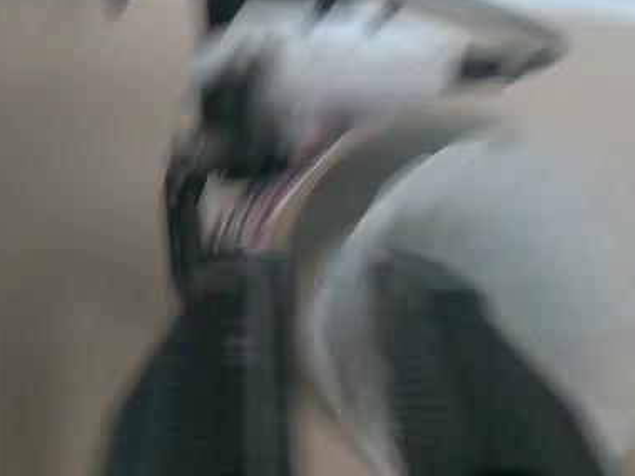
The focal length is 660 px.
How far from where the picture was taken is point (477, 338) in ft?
0.245

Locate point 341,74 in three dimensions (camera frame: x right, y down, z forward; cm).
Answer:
(0.6, -4.4, 17.7)

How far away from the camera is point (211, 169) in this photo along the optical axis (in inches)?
8.16

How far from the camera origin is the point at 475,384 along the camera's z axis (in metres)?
0.069

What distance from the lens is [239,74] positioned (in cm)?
19.3

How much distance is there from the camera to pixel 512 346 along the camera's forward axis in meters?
0.076

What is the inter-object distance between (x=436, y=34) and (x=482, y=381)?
14.0cm

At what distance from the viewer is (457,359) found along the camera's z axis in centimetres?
7.2

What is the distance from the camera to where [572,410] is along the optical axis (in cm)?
7.0

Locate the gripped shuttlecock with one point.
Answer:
(513, 259)

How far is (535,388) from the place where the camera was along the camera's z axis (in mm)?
70

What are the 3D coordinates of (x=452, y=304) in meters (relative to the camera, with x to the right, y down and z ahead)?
(0.016, 0.008, 0.079)
